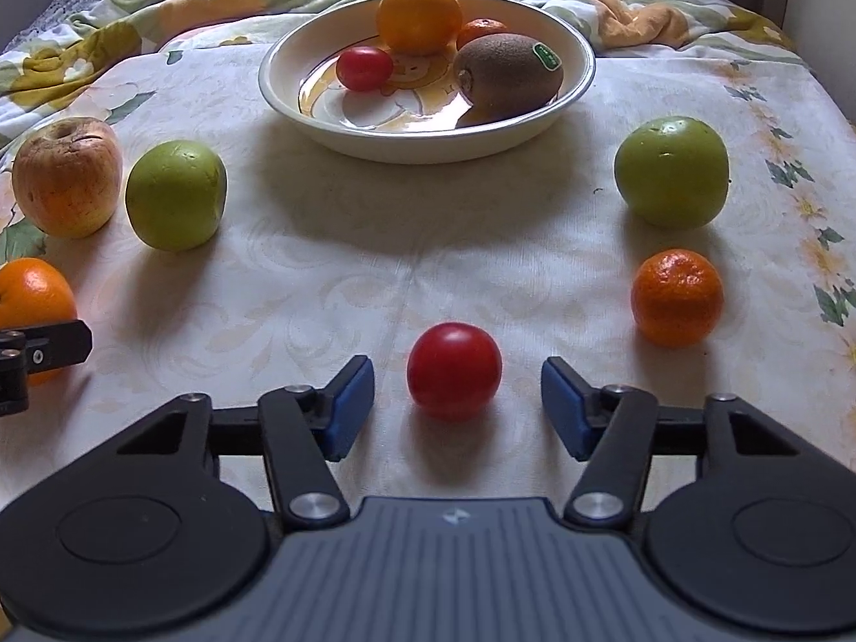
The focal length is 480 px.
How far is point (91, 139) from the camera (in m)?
0.19
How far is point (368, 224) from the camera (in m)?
0.21
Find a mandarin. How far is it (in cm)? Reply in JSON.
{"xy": [678, 298], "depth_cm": 15.5}
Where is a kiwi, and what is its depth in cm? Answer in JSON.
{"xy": [510, 68], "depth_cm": 23.0}
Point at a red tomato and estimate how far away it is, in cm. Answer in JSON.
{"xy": [455, 372], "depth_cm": 14.3}
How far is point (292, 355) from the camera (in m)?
0.17
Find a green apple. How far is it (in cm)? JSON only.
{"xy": [671, 172], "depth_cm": 18.5}
